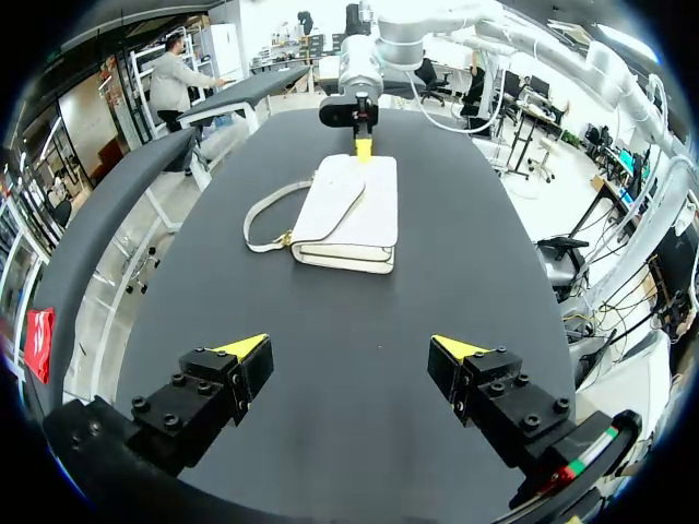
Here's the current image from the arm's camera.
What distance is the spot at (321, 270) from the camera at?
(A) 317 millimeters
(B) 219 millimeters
A
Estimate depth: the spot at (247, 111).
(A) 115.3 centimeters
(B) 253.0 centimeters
A
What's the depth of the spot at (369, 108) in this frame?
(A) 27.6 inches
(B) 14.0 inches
B
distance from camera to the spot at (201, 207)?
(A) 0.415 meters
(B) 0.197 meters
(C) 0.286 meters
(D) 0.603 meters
A
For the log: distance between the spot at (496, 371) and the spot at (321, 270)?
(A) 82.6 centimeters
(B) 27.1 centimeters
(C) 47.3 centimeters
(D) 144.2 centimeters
B
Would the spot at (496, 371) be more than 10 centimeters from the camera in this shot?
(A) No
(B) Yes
A
